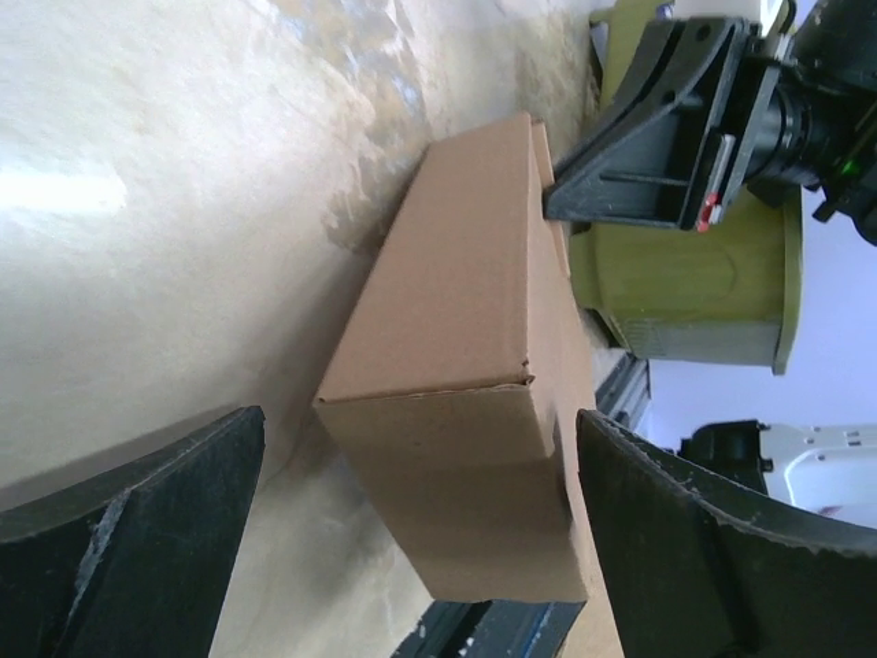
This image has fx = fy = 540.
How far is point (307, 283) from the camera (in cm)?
18.7
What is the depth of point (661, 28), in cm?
27.4
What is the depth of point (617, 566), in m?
0.113
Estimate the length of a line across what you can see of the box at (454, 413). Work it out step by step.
Physical span ≈ 18.7 cm
Edges: (448, 141), (459, 600)
Span in the image = √((459 - 448)² + (600 - 141)²) = 459 px
